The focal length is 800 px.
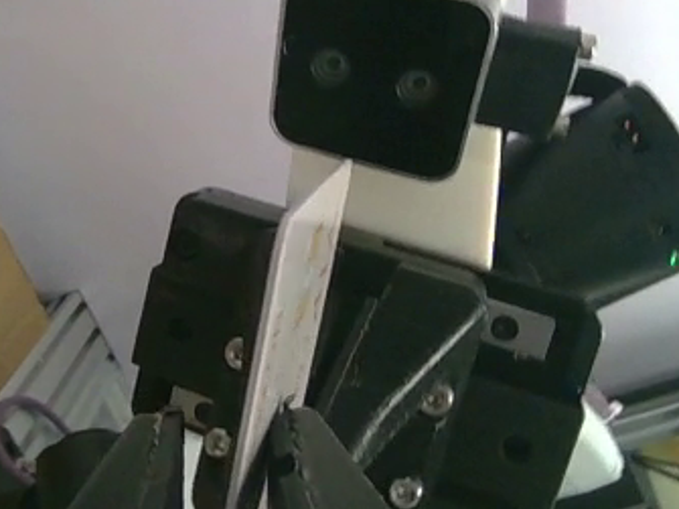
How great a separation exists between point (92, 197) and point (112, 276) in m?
0.079

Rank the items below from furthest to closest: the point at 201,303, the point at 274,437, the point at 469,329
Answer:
the point at 201,303
the point at 469,329
the point at 274,437

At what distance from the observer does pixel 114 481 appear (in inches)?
2.95

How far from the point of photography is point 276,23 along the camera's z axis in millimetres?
649

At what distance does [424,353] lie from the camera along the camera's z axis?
14.9 centimetres

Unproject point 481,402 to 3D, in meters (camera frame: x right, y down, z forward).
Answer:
(0.031, 0.033, 0.189)

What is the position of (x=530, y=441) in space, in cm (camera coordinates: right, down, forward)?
(4.1, 4.1, 18.8)

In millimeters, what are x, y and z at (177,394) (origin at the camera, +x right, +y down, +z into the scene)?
(-40, 34, 195)

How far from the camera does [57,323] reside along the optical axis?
0.689 metres

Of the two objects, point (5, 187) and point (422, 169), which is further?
point (5, 187)

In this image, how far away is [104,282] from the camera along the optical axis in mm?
726

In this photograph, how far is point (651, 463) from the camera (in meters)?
0.790

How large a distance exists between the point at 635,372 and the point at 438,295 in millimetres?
664

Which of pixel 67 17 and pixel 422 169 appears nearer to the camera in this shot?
pixel 422 169

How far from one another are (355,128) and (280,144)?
52.1 cm

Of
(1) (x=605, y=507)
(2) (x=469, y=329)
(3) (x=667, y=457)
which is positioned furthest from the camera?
(3) (x=667, y=457)

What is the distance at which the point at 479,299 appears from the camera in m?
0.162

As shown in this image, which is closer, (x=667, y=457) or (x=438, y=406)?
(x=438, y=406)

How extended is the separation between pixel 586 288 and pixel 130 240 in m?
0.531

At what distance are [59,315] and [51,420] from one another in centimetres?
12.3

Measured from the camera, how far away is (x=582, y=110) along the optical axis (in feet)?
0.820

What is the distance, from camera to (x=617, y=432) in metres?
0.772

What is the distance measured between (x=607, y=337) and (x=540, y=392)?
59.8 cm
